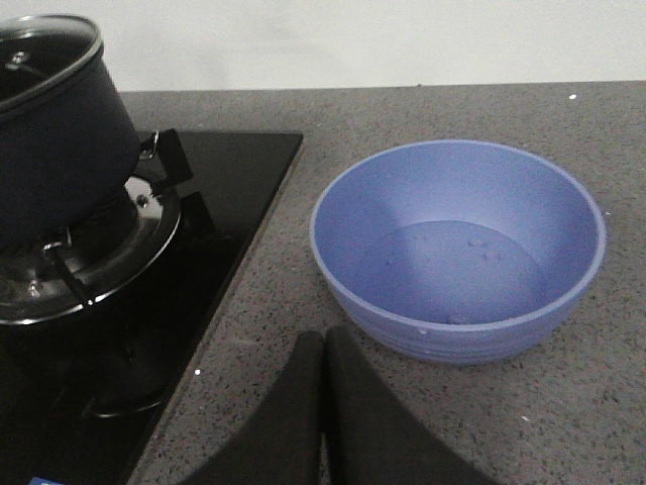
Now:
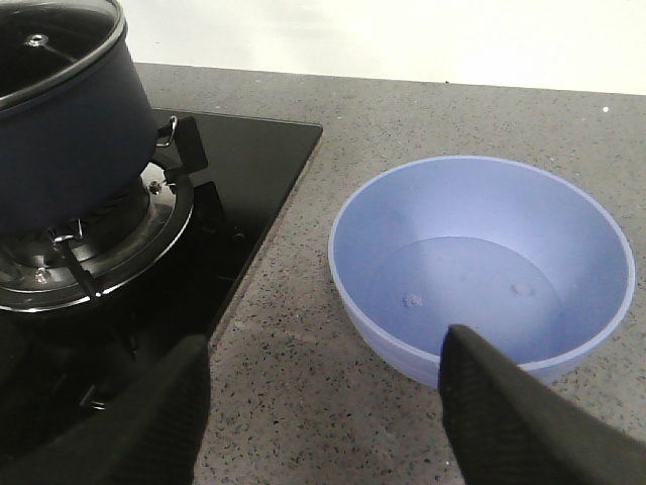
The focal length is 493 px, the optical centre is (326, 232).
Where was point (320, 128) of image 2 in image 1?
[300, 136]
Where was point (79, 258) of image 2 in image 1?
[71, 269]
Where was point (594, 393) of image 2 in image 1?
[581, 358]
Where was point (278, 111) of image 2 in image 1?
[259, 124]
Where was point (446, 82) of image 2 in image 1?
[419, 85]
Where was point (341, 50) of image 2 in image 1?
[316, 62]
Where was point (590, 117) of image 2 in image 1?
[559, 105]
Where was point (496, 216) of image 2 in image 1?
[473, 197]
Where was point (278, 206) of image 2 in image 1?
[263, 209]
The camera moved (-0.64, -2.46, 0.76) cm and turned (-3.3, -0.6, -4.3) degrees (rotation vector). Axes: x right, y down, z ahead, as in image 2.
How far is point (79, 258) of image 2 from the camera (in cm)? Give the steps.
In image 1: (71, 269)
Lens distortion: small
Corrected for the turn = (71, 269) rotated by (3.3, 0.6, 4.3) degrees = (77, 222)
Disparity in y = 222 - 258 = -36 px
Pixels from centre = 222 - 232 = -10 px
Depth = (focal length * move down - pixels from centre * move ahead) / disparity = (493 * (-2.46) - (-10) * 0.76) / (-36) = (-1212.78 - (-7.6)) / (-36) = -1205.18 / (-36) = 33.5 cm
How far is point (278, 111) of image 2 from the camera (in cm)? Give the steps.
In image 1: (259, 124)
Lens distortion: small
Corrected for the turn = (259, 124) rotated by (3.3, 0.6, 4.3) degrees = (273, 89)
Disparity in y = 89 - 111 = -22 px
Pixels from centre = 89 - 232 = -143 px
Depth = (focal length * move down - pixels from centre * move ahead) / disparity = (493 * (-2.46) - (-143) * 0.76) / (-22) = (-1212.78 - (-108.68)) / (-22) = -1104.1 / (-22) = 50.2 cm
